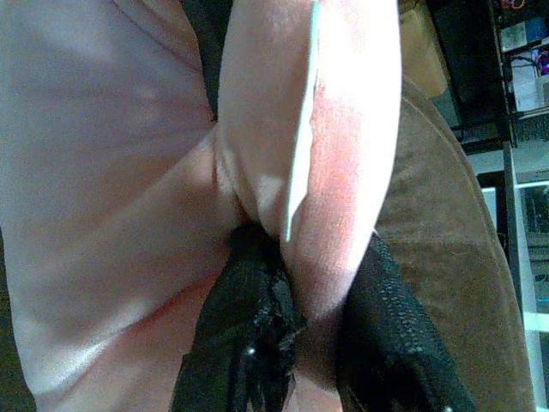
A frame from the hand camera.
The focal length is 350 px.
I want to know how far the point at column 373, row 188 is from the camera. Answer in centimeters. A rough figure will do.
6

The point at column 298, row 248 closer than 16 cm to the lens?
yes

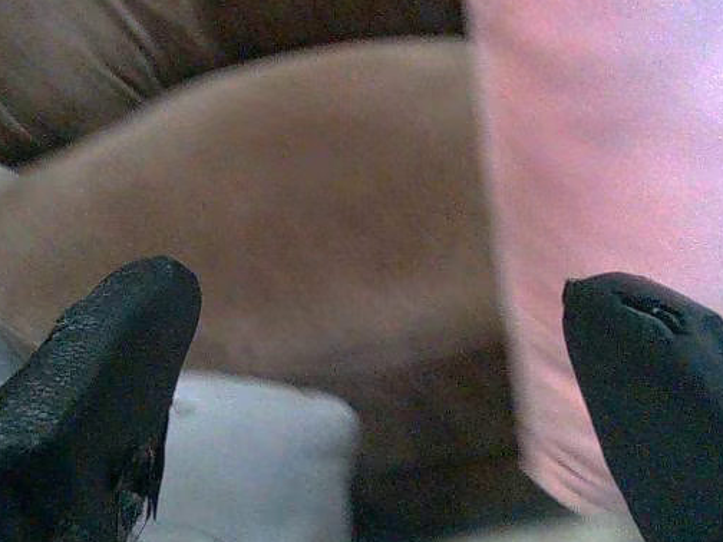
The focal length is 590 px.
I want to know how far the point at column 611, row 372 is from the camera. Answer in centimeters. A rough figure will do.
9

The point at column 452, row 303 closer than 20 cm to the lens?
no

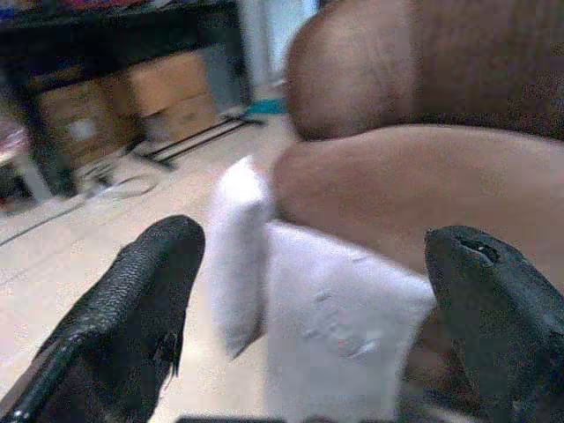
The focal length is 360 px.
I want to know how far the point at column 168, row 345 is from the camera. Answer in centimeters. A rough figure will do.
8

The point at column 126, row 276 closer than 3 cm to the lens?
no

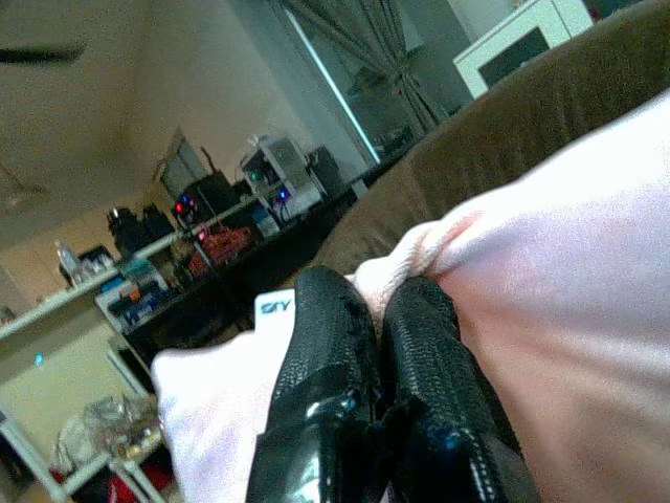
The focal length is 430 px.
I want to know how far the point at column 581, row 365 is from the camera. Answer in centimeters. A rough figure will do.
9

The point at column 177, row 397 closer than 5 cm to the lens?
no

